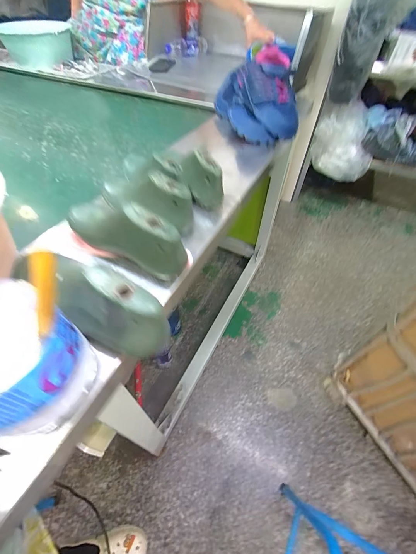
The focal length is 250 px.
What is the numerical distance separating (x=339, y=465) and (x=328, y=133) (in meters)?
1.451

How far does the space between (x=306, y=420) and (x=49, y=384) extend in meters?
0.927

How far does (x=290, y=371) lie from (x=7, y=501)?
3.072 feet

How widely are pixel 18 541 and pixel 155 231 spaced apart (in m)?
0.398

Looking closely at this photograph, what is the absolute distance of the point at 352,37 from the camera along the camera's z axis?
39.47 inches

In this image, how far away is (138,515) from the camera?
71.0 centimetres

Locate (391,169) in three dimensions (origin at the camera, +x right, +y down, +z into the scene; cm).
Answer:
(101.1, -59.3, 137.4)

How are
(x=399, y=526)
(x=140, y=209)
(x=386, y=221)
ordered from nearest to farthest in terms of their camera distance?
(x=140, y=209) → (x=399, y=526) → (x=386, y=221)

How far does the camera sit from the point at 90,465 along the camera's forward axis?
30.35 inches

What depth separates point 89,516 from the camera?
28.09 inches

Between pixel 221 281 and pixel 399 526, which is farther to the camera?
pixel 221 281

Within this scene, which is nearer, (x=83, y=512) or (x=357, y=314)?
(x=83, y=512)

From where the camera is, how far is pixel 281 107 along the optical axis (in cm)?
62.8

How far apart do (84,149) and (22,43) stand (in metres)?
0.919

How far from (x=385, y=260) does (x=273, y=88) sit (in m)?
1.206

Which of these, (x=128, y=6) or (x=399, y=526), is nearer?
(x=399, y=526)

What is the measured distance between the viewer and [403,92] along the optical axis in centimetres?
144.2

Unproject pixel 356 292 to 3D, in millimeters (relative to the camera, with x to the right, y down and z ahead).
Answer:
(753, 77, 1259)

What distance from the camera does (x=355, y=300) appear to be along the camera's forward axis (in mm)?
1227

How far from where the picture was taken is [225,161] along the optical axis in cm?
72.0

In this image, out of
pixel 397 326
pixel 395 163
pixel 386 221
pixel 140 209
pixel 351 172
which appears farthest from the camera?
pixel 386 221

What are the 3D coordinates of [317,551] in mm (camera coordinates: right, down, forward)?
(296, 745, 675)

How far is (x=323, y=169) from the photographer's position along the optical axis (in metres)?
1.461
